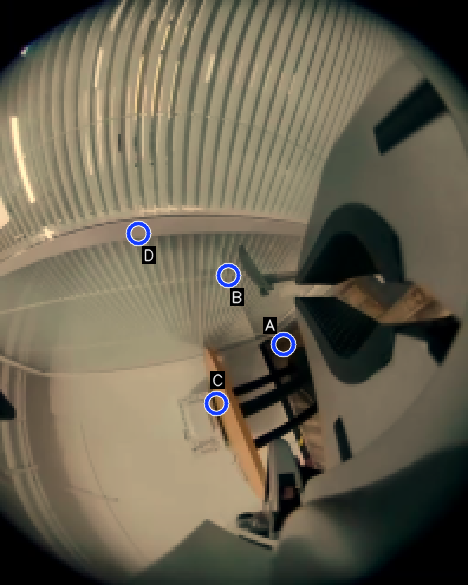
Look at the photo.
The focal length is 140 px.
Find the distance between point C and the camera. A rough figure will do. From the viewpoint of this photo, point C is 0.76 meters away.
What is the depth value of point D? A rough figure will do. Measured from the camera, point D is 0.20 meters away.
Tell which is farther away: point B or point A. From the camera's viewpoint, the farther of point B and point A is point A.
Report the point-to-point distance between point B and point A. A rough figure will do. The distance separating point B and point A is roughly 1.05 meters.
